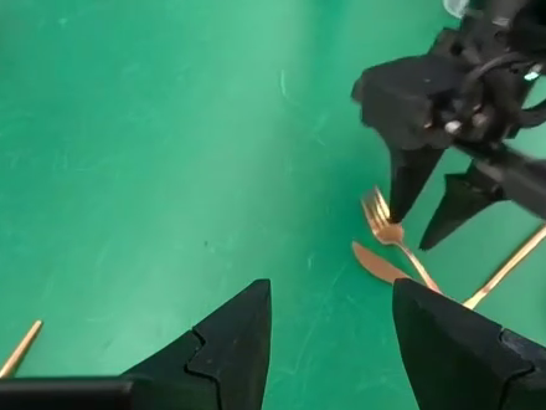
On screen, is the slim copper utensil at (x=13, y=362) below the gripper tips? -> yes
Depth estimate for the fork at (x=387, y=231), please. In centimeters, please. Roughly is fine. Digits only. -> 35
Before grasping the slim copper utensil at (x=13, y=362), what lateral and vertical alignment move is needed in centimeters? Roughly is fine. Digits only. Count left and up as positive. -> [20, -12]
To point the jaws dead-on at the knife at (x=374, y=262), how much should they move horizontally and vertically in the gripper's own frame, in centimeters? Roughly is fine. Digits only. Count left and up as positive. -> [-5, -9]
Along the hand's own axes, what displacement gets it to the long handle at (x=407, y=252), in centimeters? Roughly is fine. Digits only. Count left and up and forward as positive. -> [-8, -8, 22]
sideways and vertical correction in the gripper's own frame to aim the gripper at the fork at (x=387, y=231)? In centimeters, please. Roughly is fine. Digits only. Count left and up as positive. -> [-7, -7]
